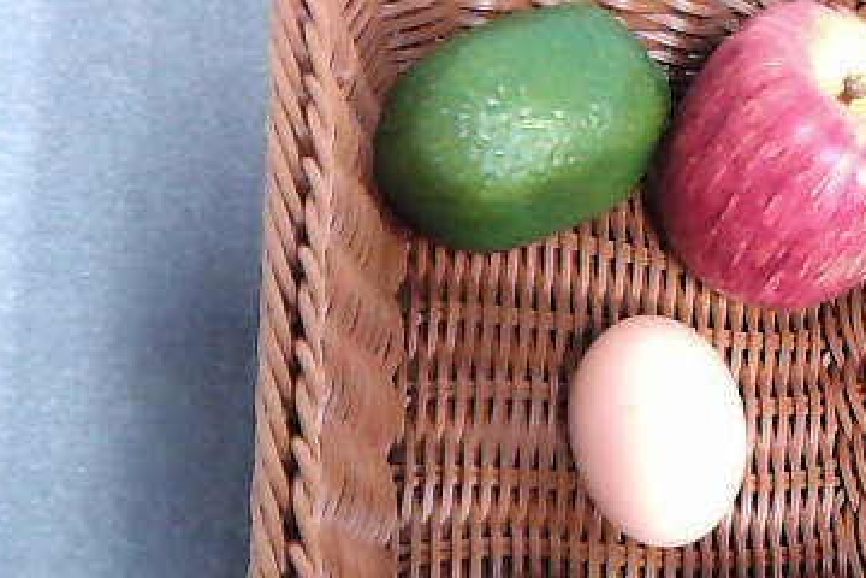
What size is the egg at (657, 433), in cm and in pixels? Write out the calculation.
Physical size ≈ 5.8 cm
Edge pixels: (657, 316), (657, 545)
Size in the image = 545 - 316 = 229 px
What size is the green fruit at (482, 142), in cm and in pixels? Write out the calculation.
Physical size ≈ 7.6 cm
Edge pixels: (381, 182), (661, 73)
Size in the image = sqrt((661 - 381)^2 + (182 - 73)^2) = 300 px
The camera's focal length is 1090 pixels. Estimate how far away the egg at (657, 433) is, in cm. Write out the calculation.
Depth = focal length * physical size / size in the image = 1090 * 5.8 / 229 = 27.6 cm
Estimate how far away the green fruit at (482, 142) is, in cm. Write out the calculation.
Depth = focal length * physical size / size in the image = 1090 * 7.6 / 300 = 27.6 cm
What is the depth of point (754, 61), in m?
0.266
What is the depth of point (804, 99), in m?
0.259
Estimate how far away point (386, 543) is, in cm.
26.5
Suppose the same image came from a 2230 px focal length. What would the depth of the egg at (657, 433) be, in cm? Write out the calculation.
Depth = focal length * physical size / size in the image = 2230 * 5.8 / 229 = 56.5 cm
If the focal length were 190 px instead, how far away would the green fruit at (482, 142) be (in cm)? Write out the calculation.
Depth = focal length * physical size / size in the image = 190 * 7.6 / 300 = 4.8 cm
